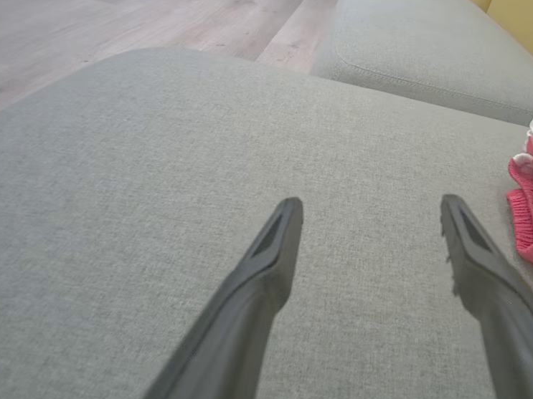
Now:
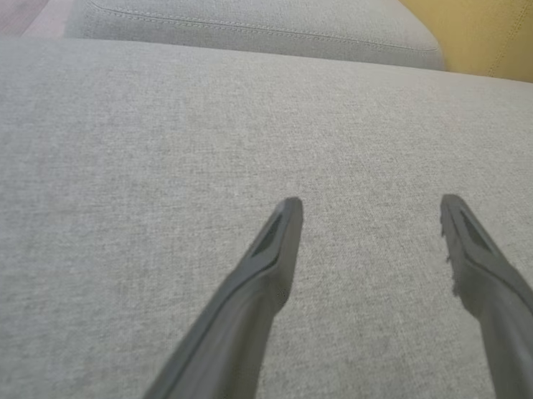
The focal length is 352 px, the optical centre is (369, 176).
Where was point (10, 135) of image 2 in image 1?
[351, 134]
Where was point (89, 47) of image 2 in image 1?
[364, 92]
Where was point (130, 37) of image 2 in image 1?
[360, 84]
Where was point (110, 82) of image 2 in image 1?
[386, 115]
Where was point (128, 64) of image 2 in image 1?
[389, 106]
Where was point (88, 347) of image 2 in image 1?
[411, 235]
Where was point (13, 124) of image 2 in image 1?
[350, 129]
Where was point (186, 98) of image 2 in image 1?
[427, 132]
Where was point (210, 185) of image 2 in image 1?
[451, 182]
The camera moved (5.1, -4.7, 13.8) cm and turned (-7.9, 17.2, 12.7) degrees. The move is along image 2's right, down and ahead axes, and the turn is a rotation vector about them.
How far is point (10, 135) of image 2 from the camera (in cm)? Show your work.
Match in image 1: (351, 134)
Lens distortion: too large to triangulate
Depth by eye ≈ 16.3 cm
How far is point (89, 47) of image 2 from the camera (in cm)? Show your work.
Match in image 1: (364, 92)
Lens distortion: too large to triangulate
Depth by eye ≈ 25.6 cm
